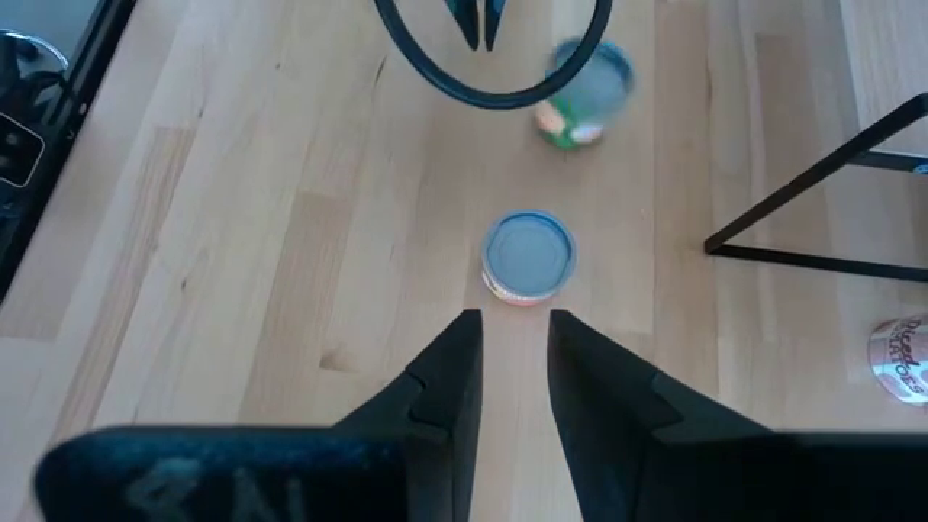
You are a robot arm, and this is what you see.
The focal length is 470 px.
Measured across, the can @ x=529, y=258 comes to 0.06 m.
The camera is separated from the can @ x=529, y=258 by 0.33 m.
